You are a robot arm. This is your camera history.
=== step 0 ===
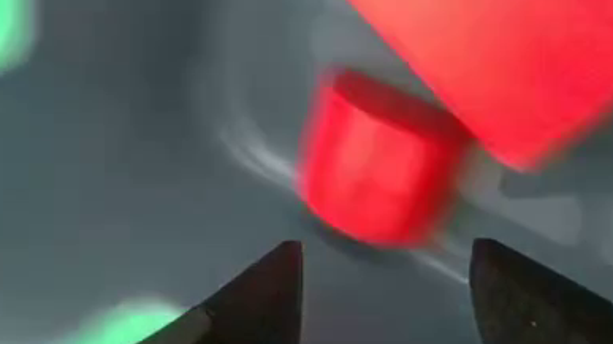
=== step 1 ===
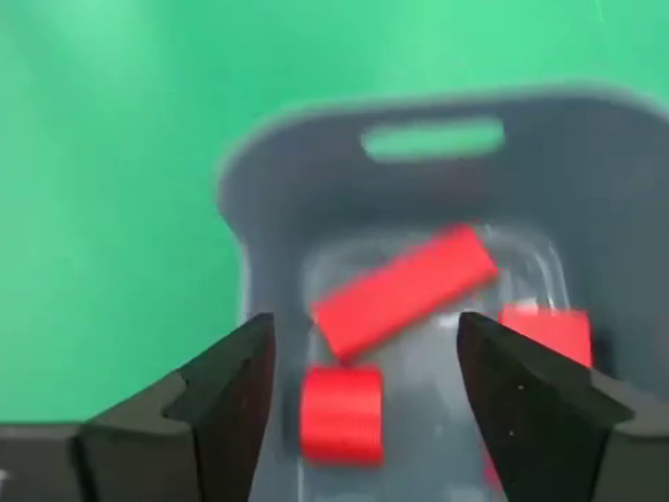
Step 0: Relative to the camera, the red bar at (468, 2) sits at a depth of 7.7 centimeters.
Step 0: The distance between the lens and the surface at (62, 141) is 12.0 centimeters.
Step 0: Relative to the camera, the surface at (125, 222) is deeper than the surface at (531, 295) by 5.2 centimeters.
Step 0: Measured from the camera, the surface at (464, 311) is 12.7 centimeters away.
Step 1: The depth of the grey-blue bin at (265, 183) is 15.5 centimeters.
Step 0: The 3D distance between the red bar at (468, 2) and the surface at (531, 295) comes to 4.6 centimeters.
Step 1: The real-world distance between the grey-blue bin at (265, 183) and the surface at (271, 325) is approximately 7.0 centimeters.
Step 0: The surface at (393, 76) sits 12.3 centimeters from the camera.
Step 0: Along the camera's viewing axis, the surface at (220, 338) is 6.4 centimeters out.
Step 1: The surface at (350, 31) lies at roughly 25.5 centimeters from the camera.
